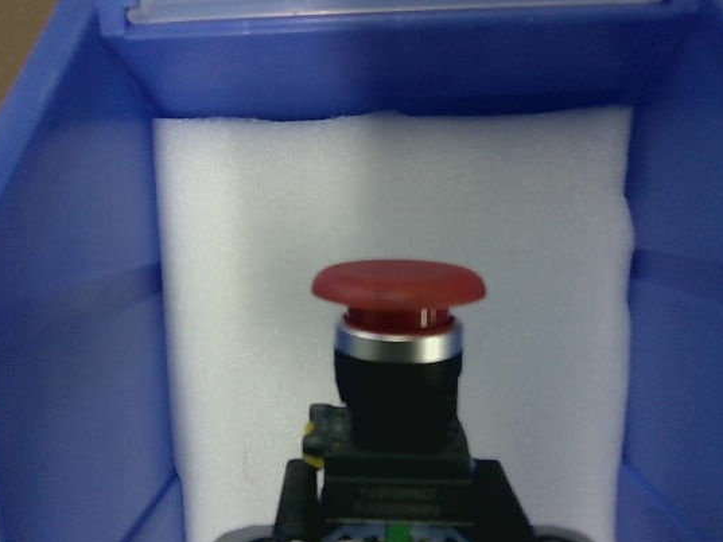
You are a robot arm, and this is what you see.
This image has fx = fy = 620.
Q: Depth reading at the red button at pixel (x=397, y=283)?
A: 132 mm.
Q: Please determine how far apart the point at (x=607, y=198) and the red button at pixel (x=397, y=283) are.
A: 127 mm.
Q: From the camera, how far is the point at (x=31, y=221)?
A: 148 mm.
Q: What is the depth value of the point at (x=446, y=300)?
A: 132 mm.
